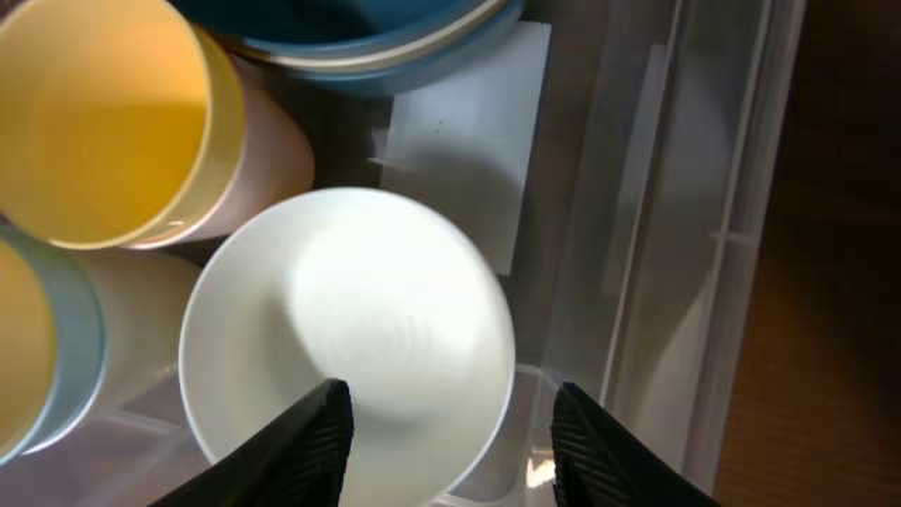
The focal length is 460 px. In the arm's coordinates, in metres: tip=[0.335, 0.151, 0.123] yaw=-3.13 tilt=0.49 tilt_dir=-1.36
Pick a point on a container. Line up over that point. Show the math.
Container: pixel (608, 338)
Where the gripper would land: (468, 353)
Gap right in the picture: about 0.065 m
Gap up in the picture: about -0.001 m
Picture right, in the arm's axes = (cos(yaw), sin(yaw)) = (cos(-3.13), sin(-3.13)) = (-1.000, -0.012)
Picture up, in the arm's axes = (-sin(yaw), cos(yaw)) = (0.012, -1.000)
Move = gap right * picture right + gap up * picture up = 0.065 * (-1.000, -0.012) + (-0.001) * (0.012, -1.000) = (-0.065, 0.000) m
New position = tip + move = (0.335, 0.151) + (-0.065, 0.000) = (0.270, 0.151) m
Distance to move = sqrt((-0.065)^2 + 0.000^2) = 0.065 m
Lined up to begin with (within 0.02 m)? 0.065 >= 0.02, so no
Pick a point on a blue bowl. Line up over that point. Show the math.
Blue bowl: pixel (311, 28)
Where the gripper would land: (468, 353)
Gap right in the picture: about -0.073 m
Gap up in the picture: about 0.142 m
Picture right, in the arm's axes = (cos(yaw), sin(yaw)) = (cos(-3.13), sin(-3.13)) = (-1.000, -0.012)
Picture up, in the arm's axes = (-sin(yaw), cos(yaw)) = (0.012, -1.000)
Move = gap right * picture right + gap up * picture up = -0.073 * (-1.000, -0.012) + 0.142 * (0.012, -1.000) = (0.075, -0.141) m
New position = tip + move = (0.335, 0.151) + (0.075, -0.141) = (0.410, 0.010) m
Distance to move = sqrt(0.075^2 + (-0.141)^2) = 0.160 m
Lined up to begin with (within 0.02 m)? 0.160 >= 0.02, so no
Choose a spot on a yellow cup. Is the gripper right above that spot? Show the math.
Yellow cup: pixel (123, 124)
Where the gripper would land: (468, 353)
Gap right in the picture: about -0.111 m
Gap up in the picture: about 0.078 m
Picture right, in the arm's axes = (cos(yaw), sin(yaw)) = (cos(-3.13), sin(-3.13)) = (-1.000, -0.012)
Picture up, in the arm's axes = (-sin(yaw), cos(yaw)) = (0.012, -1.000)
Move = gap right * picture right + gap up * picture up = -0.111 * (-1.000, -0.012) + 0.078 * (0.012, -1.000) = (0.112, -0.077) m
New position = tip + move = (0.335, 0.151) + (0.112, -0.077) = (0.447, 0.074) m
Distance to move = sqrt(0.112^2 + (-0.077)^2) = 0.136 m
Lined up (within 0.02 m)? 0.136 >= 0.02, so no
